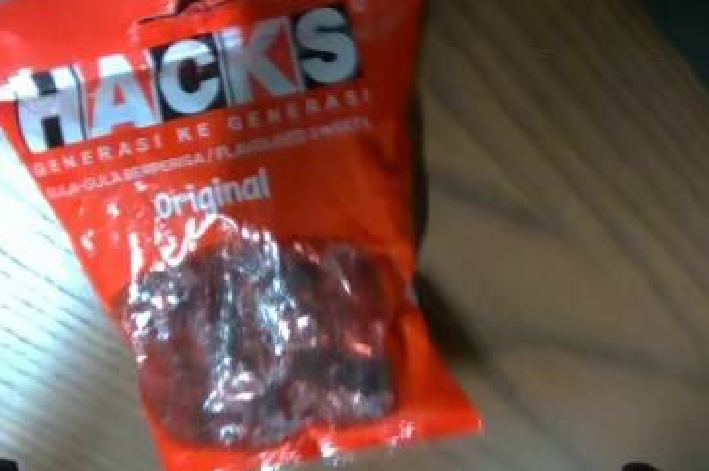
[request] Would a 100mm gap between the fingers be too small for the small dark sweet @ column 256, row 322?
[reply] no
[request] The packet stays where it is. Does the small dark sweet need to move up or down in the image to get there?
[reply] up
